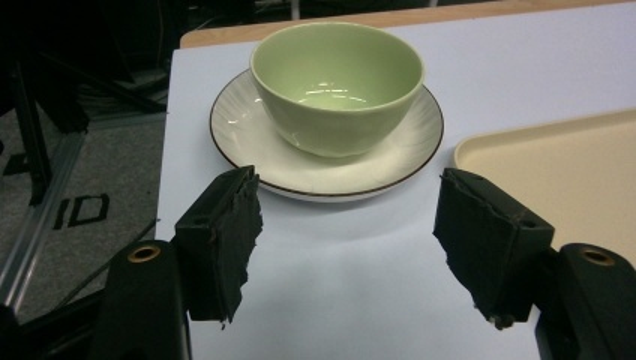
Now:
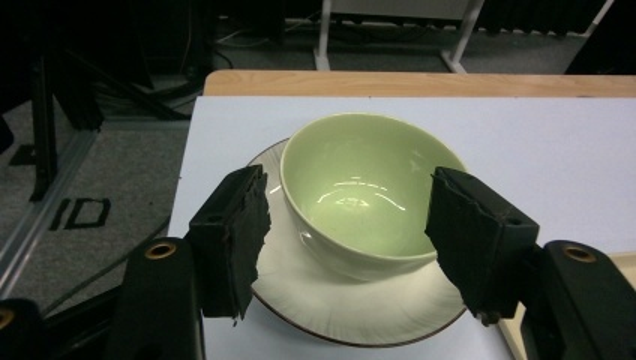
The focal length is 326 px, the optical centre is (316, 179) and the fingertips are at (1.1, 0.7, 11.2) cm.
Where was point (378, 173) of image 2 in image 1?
[345, 79]
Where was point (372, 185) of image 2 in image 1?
[341, 90]
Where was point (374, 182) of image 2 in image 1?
[342, 87]
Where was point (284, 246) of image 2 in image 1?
[266, 148]
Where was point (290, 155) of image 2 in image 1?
[260, 58]
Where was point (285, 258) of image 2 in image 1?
[268, 157]
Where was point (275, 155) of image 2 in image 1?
[249, 76]
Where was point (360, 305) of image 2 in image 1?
[339, 181]
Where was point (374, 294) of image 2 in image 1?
[351, 172]
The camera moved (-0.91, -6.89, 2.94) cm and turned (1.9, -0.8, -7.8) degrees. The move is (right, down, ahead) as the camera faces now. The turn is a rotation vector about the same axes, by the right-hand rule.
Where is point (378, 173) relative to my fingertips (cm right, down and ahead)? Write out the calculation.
Match in image 1: (345, 79)
Lens distortion: small
With the camera's turn undone = (345, 79) rotated by (-1.9, 0.8, 7.8) degrees = (362, 96)
Disparity in y = 96 − 173 = -77 px
Pixels from centre = 96 − 179 = -83 px
Depth = (focal length × move down − pixels from centre × move ahead) ÷ disparity = (326 × (-6.89) − (-83) × 2.94) ÷ (-77) = (-2246.14 − (-244.02)) ÷ (-77) = -2002.12 ÷ (-77) = 26.0 cm
Right of the camera = (x − centre x) × depth ÷ focal length = (378 − 316) × 26.0 ÷ 326 = 4.9 cm
Down from the camera = (y − centre y) × depth ÷ focal length = (173 − 179) × 26.0 ÷ 326 = -0.5 cm
Offset = (right, down, depth) − fingertips = (4.9, -0.5, 26.0) − (1.1, 0.7, 11.2) = (3.8, -1.2, 14.8) cm
Is that point where the fingertips would close? no
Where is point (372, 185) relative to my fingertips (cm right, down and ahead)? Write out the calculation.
Match in image 1: (341, 90)
Lens distortion: small
With the camera's turn undone = (341, 90) rotated by (-1.9, 0.8, 7.8) degrees = (356, 106)
Disparity in y = 106 − 185 = -79 px
Pixels from centre = 106 − 179 = -73 px
Depth = (focal length × move down − pixels from centre × move ahead) ÷ disparity = (326 × (-6.89) − (-73) × 2.94) ÷ (-79) = (-2246.14 − (-214.62)) ÷ (-79) = -2031.52 ÷ (-79) = 25.7 cm
Right of the camera = (x − centre x) × depth ÷ focal length = (372 − 316) × 25.7 ÷ 326 = 4.4 cm
Down from the camera = (y − centre y) × depth ÷ focal length = (185 − 179) × 25.7 ÷ 326 = 0.5 cm
Offset = (right, down, depth) − fingertips = (4.4, 0.5, 25.7) − (1.1, 0.7, 11.2) = (3.3, -0.2, 14.5) cm
Is that point where the fingertips would close? no
